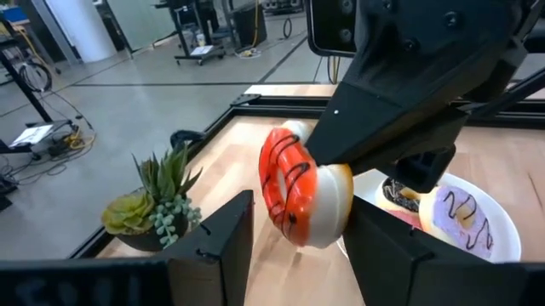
Taking the camera as the origin, where is the donut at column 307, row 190? Express it as x, y, z in millimetres along x right, y down, z forward. -> (10, 11, 88)
